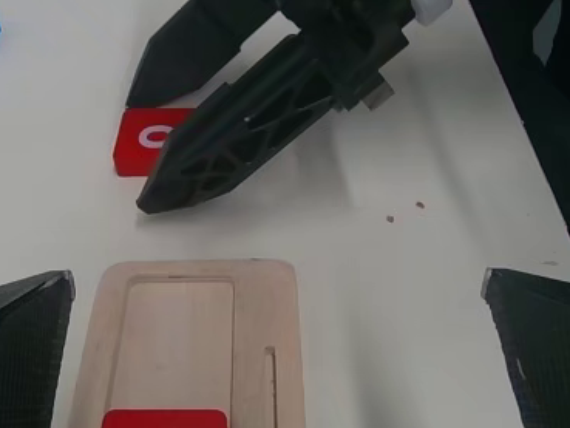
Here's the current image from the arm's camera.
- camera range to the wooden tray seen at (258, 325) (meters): 0.18
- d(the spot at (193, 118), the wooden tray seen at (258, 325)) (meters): 0.07
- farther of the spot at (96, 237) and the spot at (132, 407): spot at (96, 237)
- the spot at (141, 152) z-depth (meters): 0.22
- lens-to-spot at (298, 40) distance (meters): 0.18
